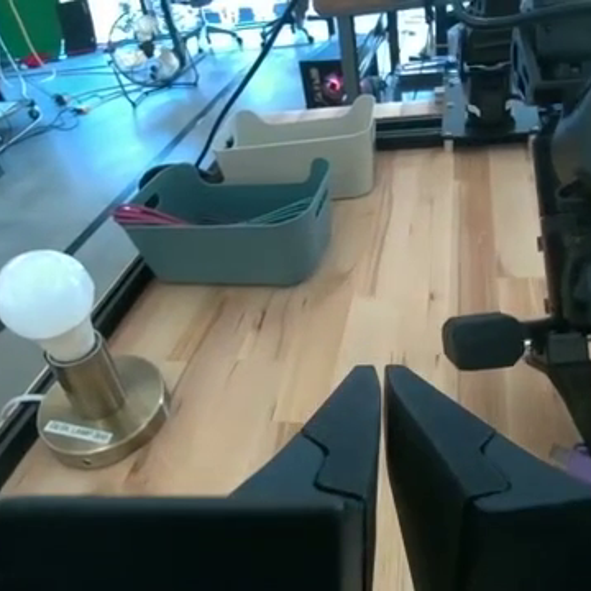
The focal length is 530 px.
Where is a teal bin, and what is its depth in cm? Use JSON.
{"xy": [225, 251], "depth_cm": 51.2}
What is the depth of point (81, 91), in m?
4.191
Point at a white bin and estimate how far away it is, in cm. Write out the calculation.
Pixel: (273, 153)
Edges: (232, 146), (373, 146)
Apparent span = 373 - 232 = 141 px
Real span ~ 16.3 cm
Distance from the camera = focal length * real span / apparent span = 530 * 16.3 / 141 = 61.3 cm
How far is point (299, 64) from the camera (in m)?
2.515
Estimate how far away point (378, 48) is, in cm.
278.9
